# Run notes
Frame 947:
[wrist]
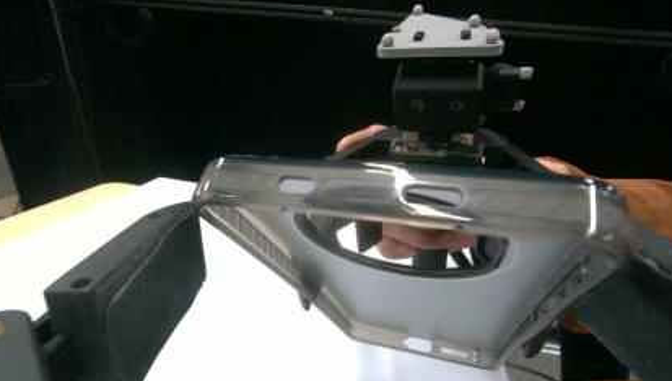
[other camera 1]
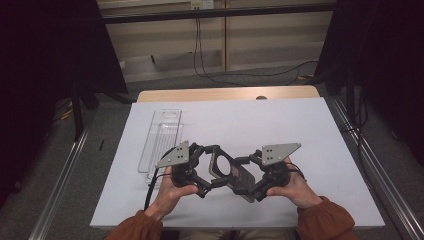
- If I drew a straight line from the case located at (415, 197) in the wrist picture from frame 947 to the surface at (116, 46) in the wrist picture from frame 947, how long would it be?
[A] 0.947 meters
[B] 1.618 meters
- [B] 1.618 meters
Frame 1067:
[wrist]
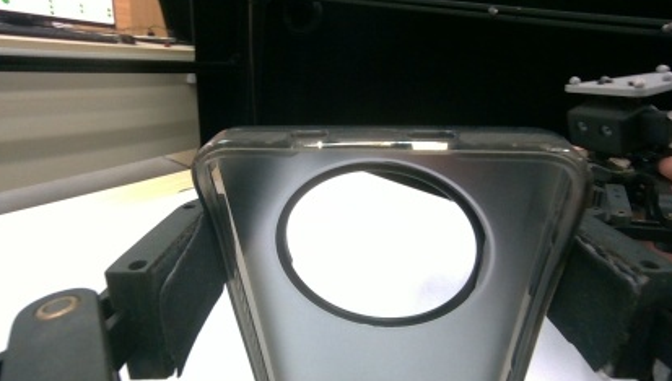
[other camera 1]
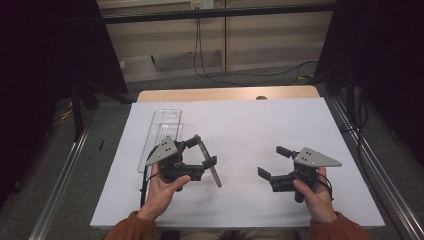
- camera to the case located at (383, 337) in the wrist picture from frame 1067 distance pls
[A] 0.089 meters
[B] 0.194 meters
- [A] 0.089 meters
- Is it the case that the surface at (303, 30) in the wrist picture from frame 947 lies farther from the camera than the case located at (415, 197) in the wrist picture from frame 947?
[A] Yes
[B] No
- [A] Yes
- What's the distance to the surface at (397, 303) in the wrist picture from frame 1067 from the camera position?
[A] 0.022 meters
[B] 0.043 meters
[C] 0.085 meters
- [C] 0.085 meters
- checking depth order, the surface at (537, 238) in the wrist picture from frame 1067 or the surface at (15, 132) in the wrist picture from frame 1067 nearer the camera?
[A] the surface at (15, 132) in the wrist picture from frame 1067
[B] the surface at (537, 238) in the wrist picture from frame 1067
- [B] the surface at (537, 238) in the wrist picture from frame 1067
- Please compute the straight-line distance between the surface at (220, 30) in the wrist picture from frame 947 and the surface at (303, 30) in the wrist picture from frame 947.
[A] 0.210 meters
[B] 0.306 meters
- [B] 0.306 meters
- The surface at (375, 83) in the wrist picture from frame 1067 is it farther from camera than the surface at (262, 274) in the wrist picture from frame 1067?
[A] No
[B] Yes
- [B] Yes
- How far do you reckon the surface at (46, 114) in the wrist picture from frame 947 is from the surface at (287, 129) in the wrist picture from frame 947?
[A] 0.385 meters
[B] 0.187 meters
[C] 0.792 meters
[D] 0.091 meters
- [C] 0.792 meters
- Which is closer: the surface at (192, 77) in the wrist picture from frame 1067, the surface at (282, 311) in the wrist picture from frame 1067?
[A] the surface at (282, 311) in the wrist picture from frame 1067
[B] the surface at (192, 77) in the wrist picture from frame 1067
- [A] the surface at (282, 311) in the wrist picture from frame 1067
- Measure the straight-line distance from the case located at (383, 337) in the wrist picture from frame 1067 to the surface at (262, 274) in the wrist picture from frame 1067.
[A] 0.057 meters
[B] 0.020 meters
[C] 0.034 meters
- [C] 0.034 meters
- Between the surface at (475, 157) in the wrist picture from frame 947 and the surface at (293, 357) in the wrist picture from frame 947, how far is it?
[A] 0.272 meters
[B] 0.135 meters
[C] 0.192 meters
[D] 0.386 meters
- [C] 0.192 meters
